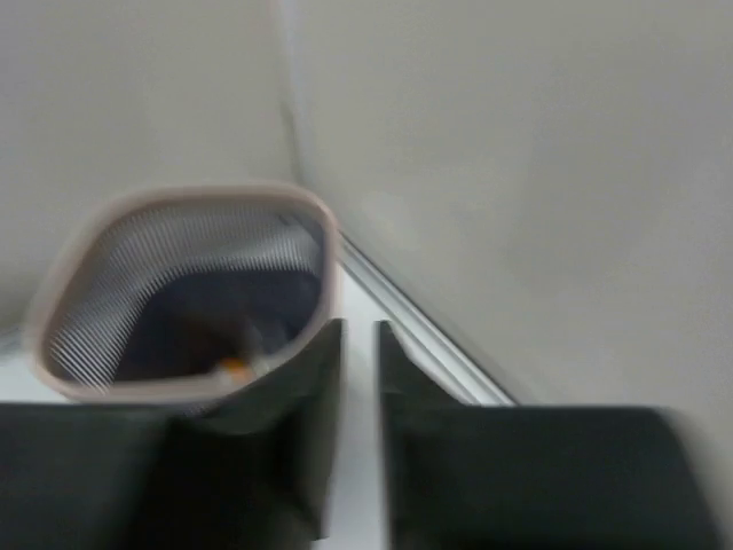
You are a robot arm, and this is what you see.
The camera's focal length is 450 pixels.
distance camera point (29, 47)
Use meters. I'd say 0.563 meters.
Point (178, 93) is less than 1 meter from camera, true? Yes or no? Yes
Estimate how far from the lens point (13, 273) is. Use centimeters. Looks like 71.4 centimeters.
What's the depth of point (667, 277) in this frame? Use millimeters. I'd estimate 374 millimeters.
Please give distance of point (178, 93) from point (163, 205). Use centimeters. It comes to 31.5 centimeters.
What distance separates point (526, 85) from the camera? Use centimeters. Close to 40.7 centimeters.
